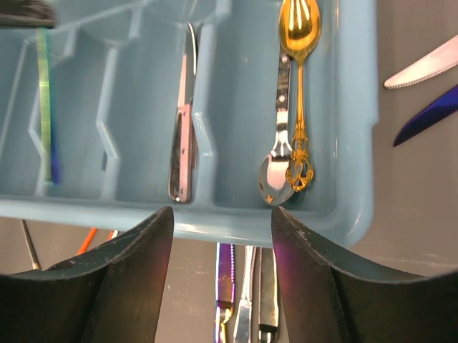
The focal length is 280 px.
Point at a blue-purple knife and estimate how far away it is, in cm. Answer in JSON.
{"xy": [426, 114], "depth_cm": 24.5}
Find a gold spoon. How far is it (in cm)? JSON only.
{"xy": [299, 28], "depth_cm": 27.7}
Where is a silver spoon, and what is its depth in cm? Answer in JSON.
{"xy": [275, 179], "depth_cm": 26.2}
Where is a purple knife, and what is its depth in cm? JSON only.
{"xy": [225, 271], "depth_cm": 28.8}
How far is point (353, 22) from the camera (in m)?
0.193
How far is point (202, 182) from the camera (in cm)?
26.0
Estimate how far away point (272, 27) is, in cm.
31.6
